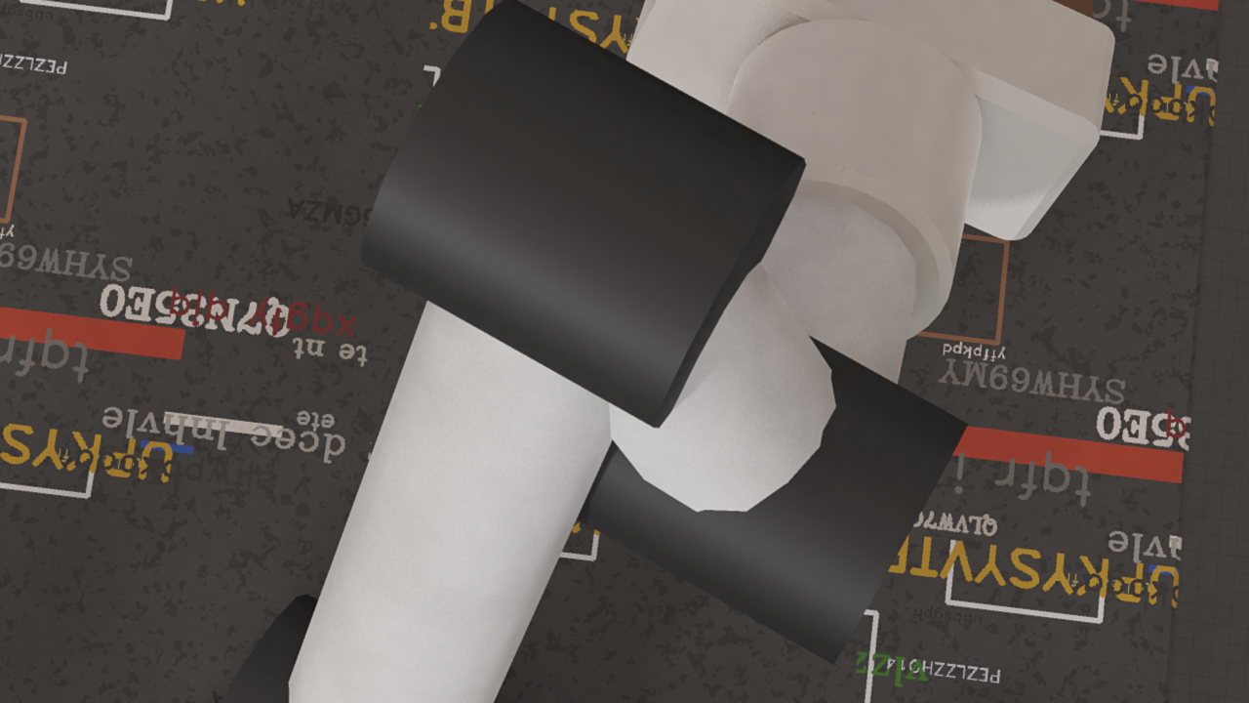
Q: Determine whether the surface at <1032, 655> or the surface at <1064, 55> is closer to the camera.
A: The surface at <1064, 55>.
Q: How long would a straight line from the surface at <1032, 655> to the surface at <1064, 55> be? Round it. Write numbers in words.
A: Twenty-six centimetres.
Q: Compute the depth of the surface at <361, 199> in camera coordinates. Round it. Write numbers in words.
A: One hundred three centimetres.
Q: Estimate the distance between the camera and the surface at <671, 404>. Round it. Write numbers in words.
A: Sixty-five centimetres.
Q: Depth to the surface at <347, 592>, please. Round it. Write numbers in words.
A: Seventy-three centimetres.
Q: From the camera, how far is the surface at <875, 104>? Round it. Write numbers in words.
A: Seventy-seven centimetres.
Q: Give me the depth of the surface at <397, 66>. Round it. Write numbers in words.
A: One hundred four centimetres.
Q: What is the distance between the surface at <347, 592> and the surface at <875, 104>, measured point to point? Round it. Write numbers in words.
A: Eighteen centimetres.
